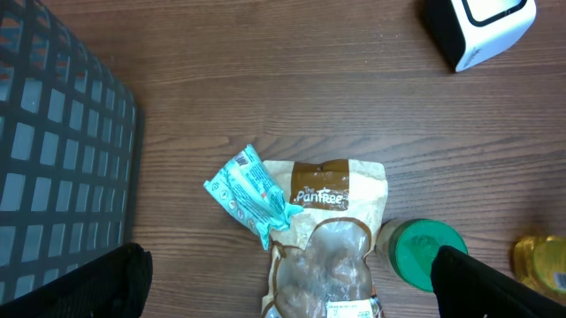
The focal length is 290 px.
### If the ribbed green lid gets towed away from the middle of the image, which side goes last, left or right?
left

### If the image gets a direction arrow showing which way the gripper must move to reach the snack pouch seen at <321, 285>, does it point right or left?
right

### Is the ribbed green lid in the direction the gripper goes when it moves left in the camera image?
no

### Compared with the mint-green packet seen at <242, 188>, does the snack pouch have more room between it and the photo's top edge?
yes

